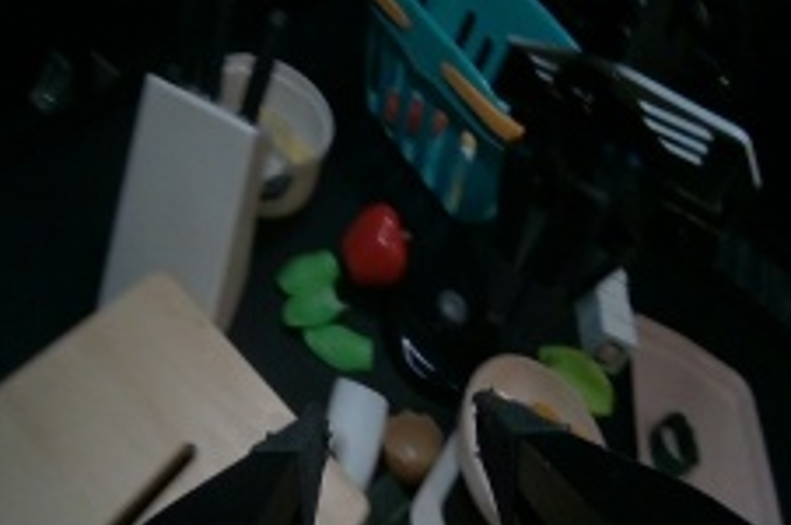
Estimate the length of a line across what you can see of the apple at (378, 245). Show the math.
True span: about 5.5 cm
Endpoints: (341, 245), (407, 245)
Span in pixels = 407 - 341 = 66 px
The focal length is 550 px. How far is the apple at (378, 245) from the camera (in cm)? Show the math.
Depth = focal length * true span / span in pixels = 550 * 5.5 / 66 = 45.8 cm
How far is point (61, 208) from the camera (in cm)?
43.0
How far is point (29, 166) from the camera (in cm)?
43.9
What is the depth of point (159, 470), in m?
0.23
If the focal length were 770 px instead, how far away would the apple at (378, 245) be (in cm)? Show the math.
Depth = focal length * true span / span in pixels = 770 * 5.5 / 66 = 64.2 cm
